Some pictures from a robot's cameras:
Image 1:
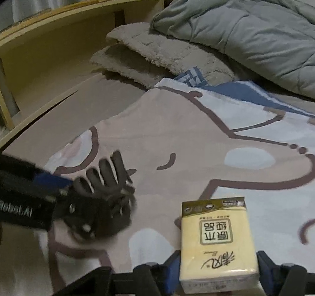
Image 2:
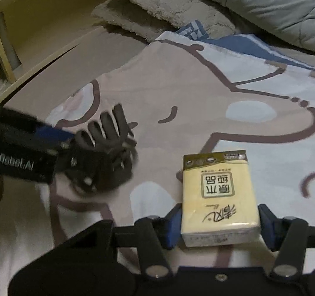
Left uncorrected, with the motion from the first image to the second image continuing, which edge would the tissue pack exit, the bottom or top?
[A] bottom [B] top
B
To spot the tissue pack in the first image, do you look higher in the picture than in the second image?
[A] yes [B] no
B
